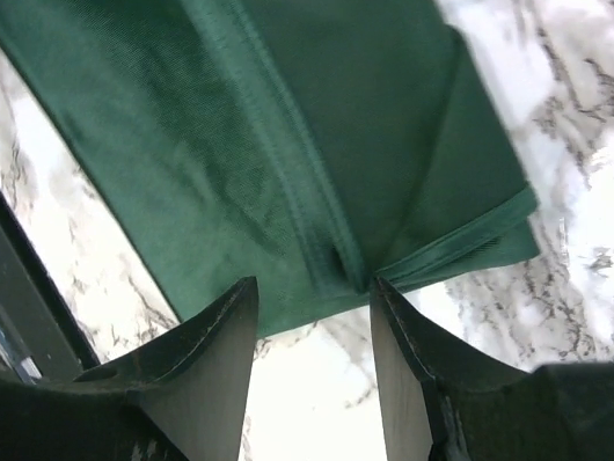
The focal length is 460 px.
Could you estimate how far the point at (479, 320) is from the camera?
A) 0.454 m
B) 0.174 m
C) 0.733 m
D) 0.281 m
B)
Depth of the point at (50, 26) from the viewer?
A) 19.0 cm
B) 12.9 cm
A)
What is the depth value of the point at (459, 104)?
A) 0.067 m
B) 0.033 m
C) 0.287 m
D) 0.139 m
D)
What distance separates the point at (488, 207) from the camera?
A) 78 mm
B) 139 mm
B)
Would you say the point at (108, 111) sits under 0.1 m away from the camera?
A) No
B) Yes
A)
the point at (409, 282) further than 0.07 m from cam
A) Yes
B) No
A)
